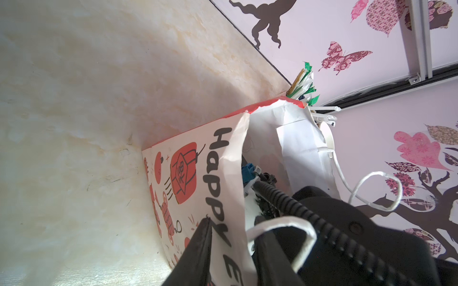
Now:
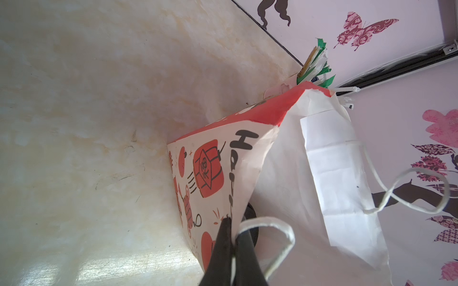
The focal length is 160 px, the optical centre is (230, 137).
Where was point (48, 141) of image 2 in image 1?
[42, 139]
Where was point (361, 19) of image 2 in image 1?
[341, 49]
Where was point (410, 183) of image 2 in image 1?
[385, 197]
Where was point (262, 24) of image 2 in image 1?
[255, 44]
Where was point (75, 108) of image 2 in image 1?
[73, 108]
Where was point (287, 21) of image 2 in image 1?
[278, 44]
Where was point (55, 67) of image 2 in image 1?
[58, 67]
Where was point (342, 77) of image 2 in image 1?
[326, 97]
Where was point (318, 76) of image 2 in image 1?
[305, 95]
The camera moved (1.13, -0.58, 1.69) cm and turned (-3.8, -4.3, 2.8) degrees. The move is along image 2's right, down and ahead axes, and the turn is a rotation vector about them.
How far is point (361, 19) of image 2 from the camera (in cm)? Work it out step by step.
Same point in image 1: (341, 49)
Lens distortion: small, but non-square pixels can throw off triangulation
Estimated depth ≈ 56.6 cm
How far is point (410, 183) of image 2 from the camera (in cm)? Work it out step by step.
Same point in image 1: (385, 197)
Lens distortion: small
Without the rotation = (385, 197) rotated by (3.8, 4.3, -2.8) degrees = (409, 181)
Parallax in y = 181 - 183 = -2 px, too small to triangulate
Estimated depth ≈ 60.8 cm
